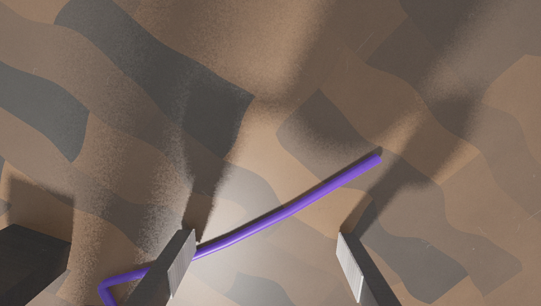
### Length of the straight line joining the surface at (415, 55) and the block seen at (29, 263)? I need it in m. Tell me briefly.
The surface at (415, 55) and the block seen at (29, 263) sit about 0.256 m from each other.

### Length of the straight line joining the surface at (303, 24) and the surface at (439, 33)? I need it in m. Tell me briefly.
The surface at (303, 24) and the surface at (439, 33) sit about 0.071 m from each other.

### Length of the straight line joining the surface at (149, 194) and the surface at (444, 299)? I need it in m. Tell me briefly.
The surface at (149, 194) and the surface at (444, 299) sit about 0.235 m from each other.

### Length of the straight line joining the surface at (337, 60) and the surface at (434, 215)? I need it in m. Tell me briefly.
The surface at (337, 60) and the surface at (434, 215) sit about 0.122 m from each other.

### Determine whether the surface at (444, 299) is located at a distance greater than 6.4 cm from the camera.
Yes.

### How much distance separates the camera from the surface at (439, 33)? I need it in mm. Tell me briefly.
Measured from the camera, the surface at (439, 33) is 104 mm away.

